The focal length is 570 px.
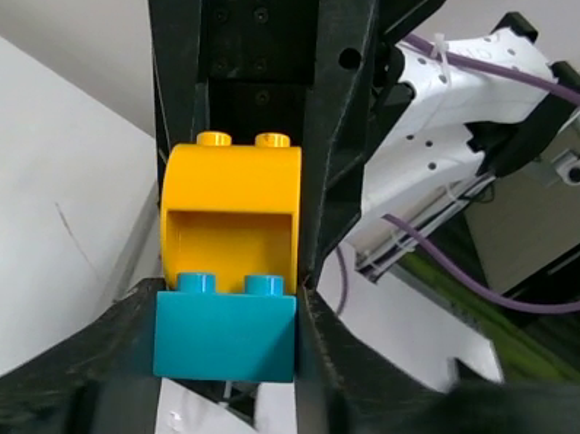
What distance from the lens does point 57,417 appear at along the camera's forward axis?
6.1 cm

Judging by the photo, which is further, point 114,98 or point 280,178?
point 114,98

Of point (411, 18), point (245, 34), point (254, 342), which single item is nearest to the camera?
point (254, 342)

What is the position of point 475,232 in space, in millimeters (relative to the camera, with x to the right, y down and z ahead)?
(1318, 111, 4167)

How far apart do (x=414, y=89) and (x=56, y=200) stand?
391 millimetres

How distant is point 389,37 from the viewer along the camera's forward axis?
0.305m

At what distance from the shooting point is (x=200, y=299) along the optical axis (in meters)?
0.125

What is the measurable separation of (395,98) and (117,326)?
292 millimetres

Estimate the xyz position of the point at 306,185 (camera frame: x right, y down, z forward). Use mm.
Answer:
(5, -9, 172)

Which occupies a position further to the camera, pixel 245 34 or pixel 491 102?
pixel 491 102

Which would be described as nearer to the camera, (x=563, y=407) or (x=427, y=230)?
(x=563, y=407)

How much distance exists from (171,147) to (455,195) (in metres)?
0.633

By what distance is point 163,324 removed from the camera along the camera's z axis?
125 mm

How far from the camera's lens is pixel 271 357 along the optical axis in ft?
0.404

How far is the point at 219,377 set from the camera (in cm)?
12.3

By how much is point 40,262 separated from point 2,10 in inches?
15.78

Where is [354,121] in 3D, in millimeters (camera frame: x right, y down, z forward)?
(24, -35, 215)

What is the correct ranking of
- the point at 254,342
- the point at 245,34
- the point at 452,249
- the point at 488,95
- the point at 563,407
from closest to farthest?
the point at 563,407
the point at 254,342
the point at 245,34
the point at 488,95
the point at 452,249

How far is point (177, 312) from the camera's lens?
0.408 feet

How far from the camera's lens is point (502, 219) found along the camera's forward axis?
401.2 centimetres

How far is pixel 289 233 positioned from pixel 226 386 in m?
0.466

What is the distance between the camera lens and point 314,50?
209 mm

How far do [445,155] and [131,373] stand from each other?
18.53 inches
